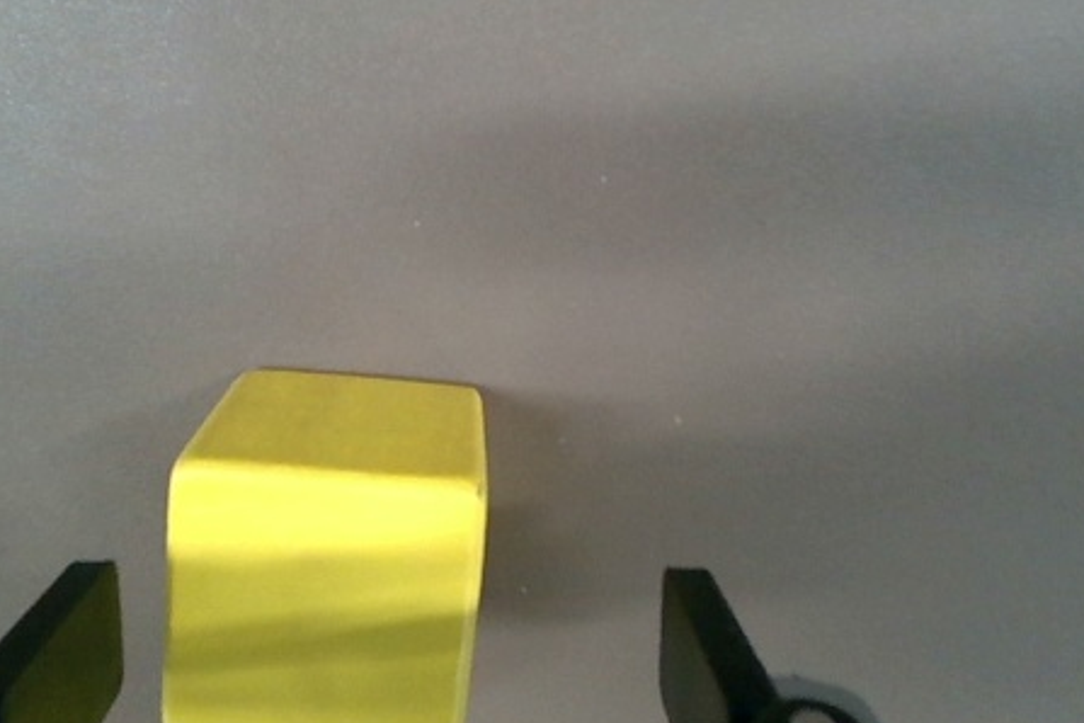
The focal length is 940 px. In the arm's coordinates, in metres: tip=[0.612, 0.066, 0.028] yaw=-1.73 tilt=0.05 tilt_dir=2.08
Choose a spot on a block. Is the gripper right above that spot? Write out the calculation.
Block: at (331, 561)
Spot straight below the gripper: (400, 593)
Offset right in the picture ~ -0.009 m
Offset up in the picture ~ 0.014 m
Picture right, in the arm's axes = (cos(yaw), sin(yaw)) = (cos(-1.73), sin(-1.73)) = (-0.159, -0.987)
Picture up, in the arm's axes = (-sin(yaw), cos(yaw)) = (0.987, -0.159)
Move = offset right * picture right + offset up * picture up = -0.009 * (-0.159, -0.987) + 0.014 * (0.987, -0.159) = (0.015, 0.007) m
Goal = tip + move = (0.612, 0.066) + (0.015, 0.007) = (0.627, 0.073) m
Length of the move = sqrt(0.015**2 + 0.007**2) = 0.017 m
Lined up (within 0.02 m)? 0.017 < 0.02, so yes
